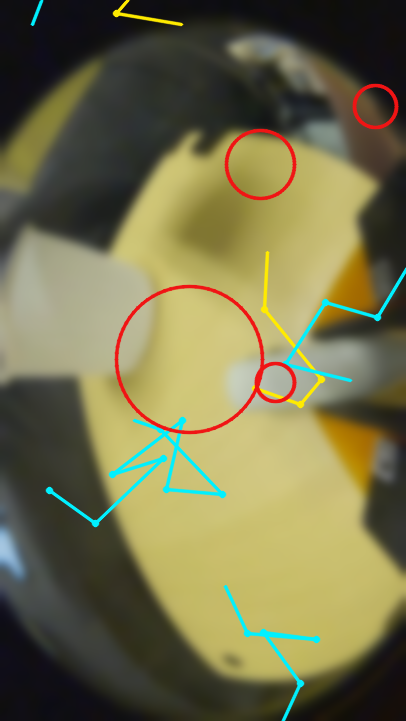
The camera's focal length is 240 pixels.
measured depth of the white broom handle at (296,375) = 120 millimetres
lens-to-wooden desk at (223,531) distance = 187 millimetres
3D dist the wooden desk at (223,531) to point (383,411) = 205 millimetres
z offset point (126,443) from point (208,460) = 110 millimetres
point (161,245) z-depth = 290 millimetres
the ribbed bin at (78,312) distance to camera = 201 millimetres
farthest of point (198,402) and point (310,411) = point (198,402)
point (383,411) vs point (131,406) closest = point (383,411)
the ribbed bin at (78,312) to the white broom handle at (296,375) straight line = 226 millimetres
